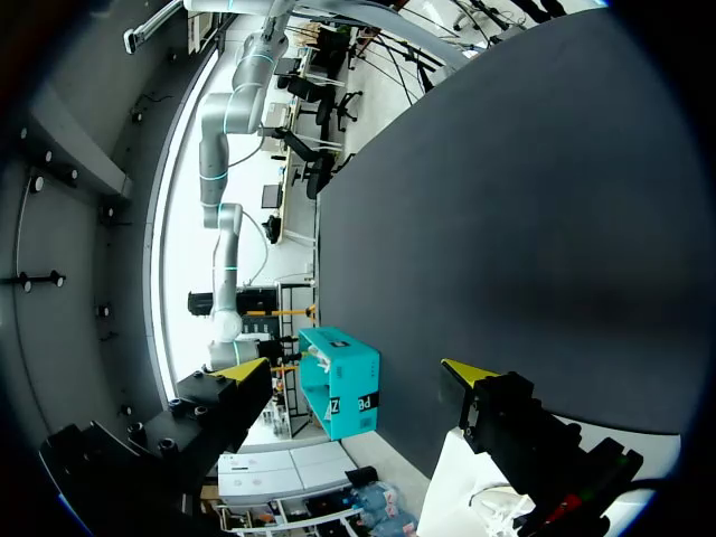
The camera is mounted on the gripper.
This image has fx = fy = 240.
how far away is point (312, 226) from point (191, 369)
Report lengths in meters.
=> 2.920
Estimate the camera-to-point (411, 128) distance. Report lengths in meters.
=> 0.527
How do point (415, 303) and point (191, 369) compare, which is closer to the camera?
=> point (415, 303)
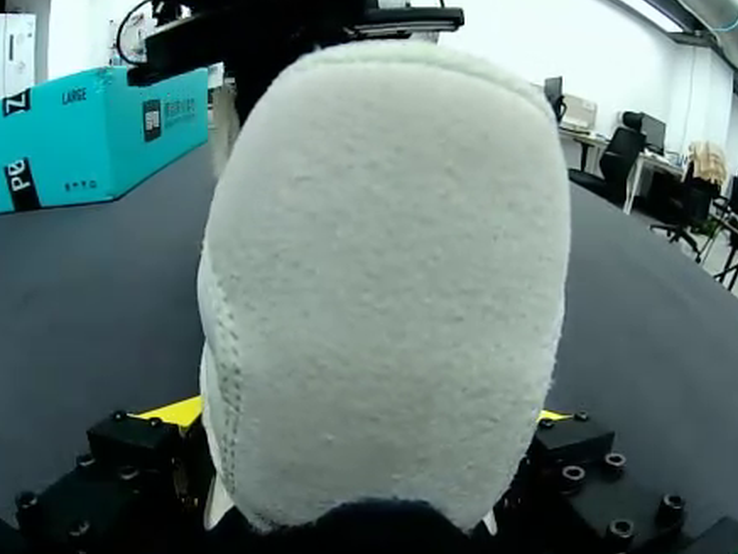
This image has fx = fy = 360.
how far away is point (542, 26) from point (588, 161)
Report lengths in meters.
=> 1.453
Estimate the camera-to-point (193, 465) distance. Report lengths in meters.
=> 0.070
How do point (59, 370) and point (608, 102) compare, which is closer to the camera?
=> point (59, 370)
